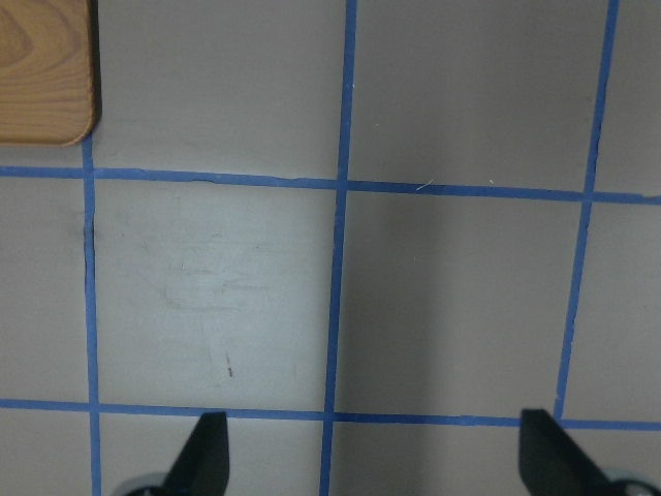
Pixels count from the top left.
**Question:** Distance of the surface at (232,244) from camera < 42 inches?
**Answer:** yes

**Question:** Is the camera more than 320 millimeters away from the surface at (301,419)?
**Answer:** yes

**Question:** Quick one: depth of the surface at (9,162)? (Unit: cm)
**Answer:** 45.0 centimeters

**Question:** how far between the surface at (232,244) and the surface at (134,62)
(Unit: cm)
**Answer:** 18.9 centimeters

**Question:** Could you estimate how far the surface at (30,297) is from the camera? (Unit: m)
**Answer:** 0.470 meters

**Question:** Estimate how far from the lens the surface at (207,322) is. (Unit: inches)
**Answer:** 18.8 inches

